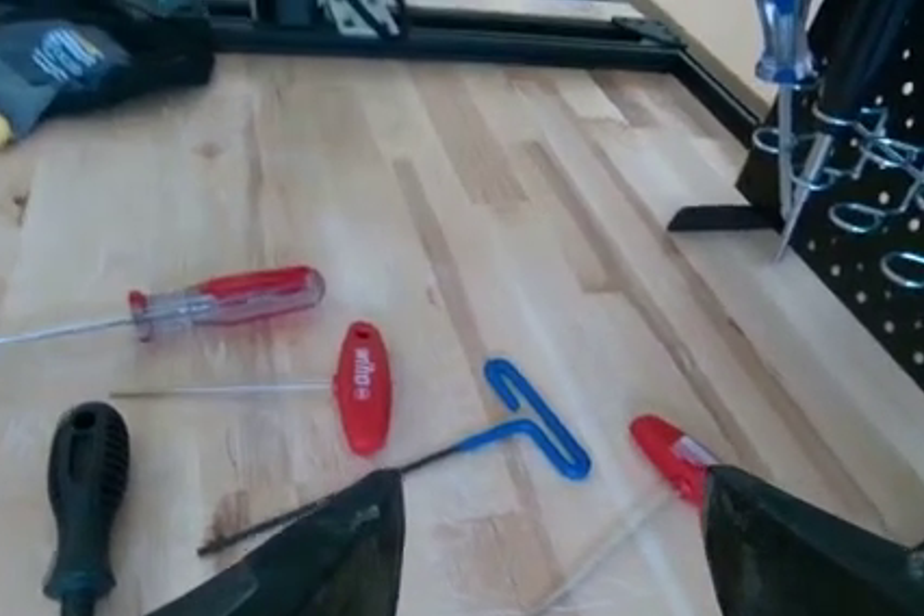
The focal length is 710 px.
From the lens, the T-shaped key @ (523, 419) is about 34.1 cm away.
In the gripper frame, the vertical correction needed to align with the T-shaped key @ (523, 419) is 8.2 cm down.
